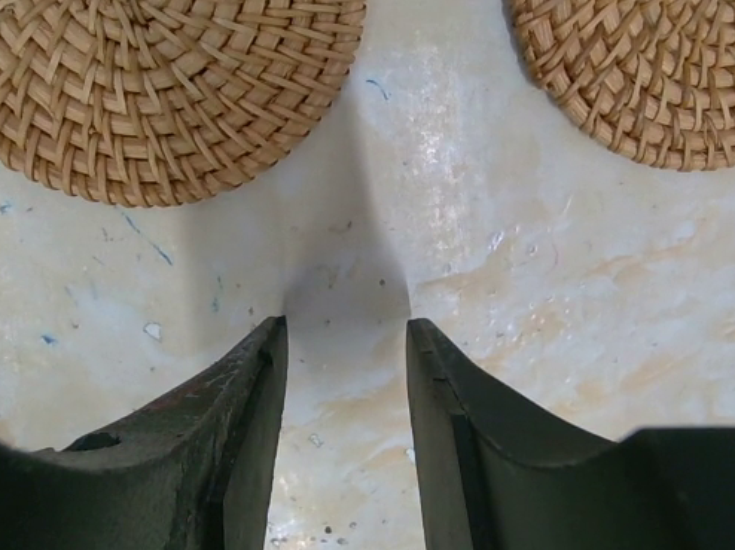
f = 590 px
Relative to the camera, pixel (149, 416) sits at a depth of 84 millimetres.
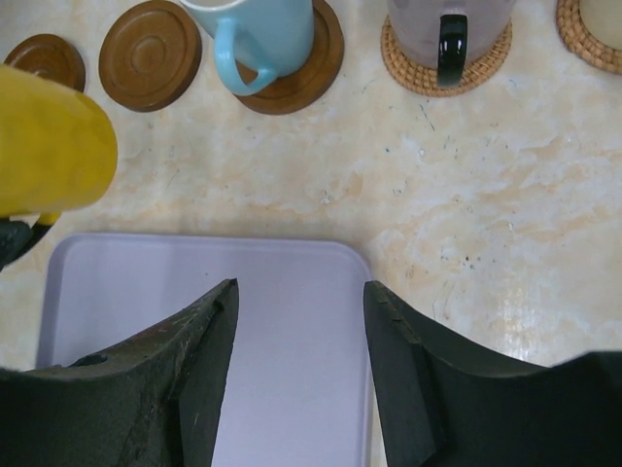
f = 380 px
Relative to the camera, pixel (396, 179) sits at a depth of 296 millimetres.
